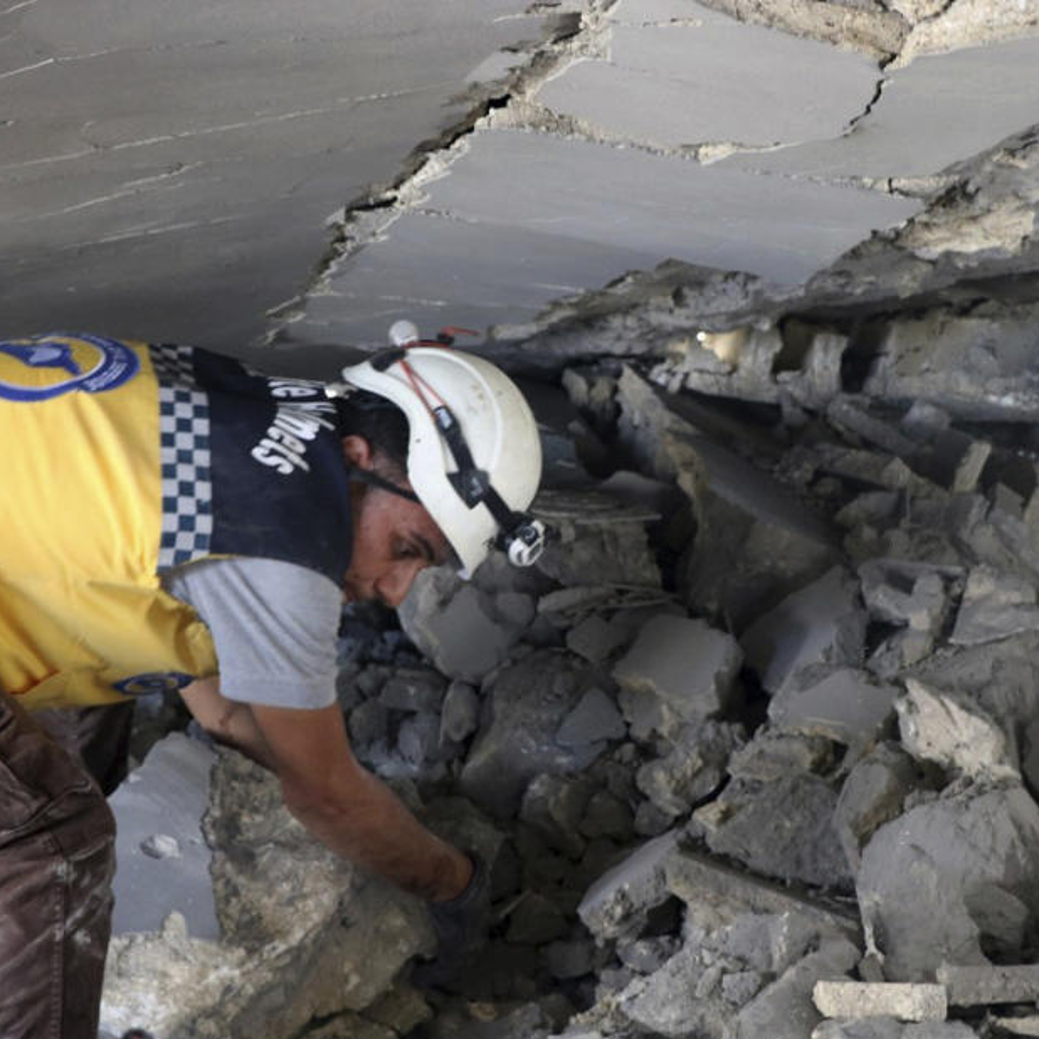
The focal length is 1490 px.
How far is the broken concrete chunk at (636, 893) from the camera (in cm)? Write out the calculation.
Endpoints: (580, 921), (682, 833)
Real size ≈ 29.2 cm
Size in pixels = sqrt((682 - 580)^2 + (921 - 833)^2) = 135 px
Distance from the camera = focal length * real size / size in pixels = 1490 * 29.2 / 135 = 322.3 cm
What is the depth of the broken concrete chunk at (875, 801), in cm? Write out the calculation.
Endpoints: (908, 756), (840, 848)
Real size ≈ 24.3 cm
Size in pixels = sqrt((908 - 840)^2 + (848 - 756)^2) = 114 px
Distance from the camera = focal length * real size / size in pixels = 1490 * 24.3 / 114 = 317.6 cm
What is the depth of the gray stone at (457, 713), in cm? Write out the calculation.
Endpoints: (463, 682), (455, 744)
Real size ≈ 16.6 cm
Size in pixels = sqrt((463 - 455)^2 + (744 - 682)^2) = 63 px
Distance from the camera = focal length * real size / size in pixels = 1490 * 16.6 / 63 = 392.6 cm
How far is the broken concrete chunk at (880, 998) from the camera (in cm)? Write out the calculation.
Endpoints: (812, 999), (948, 1004)
Real size ≈ 21.9 cm
Size in pixels = sqrt((948 - 812)^2 + (1004 - 999)^2) = 136 px
Distance from the camera = focal length * real size / size in pixels = 1490 * 21.9 / 136 = 239.9 cm
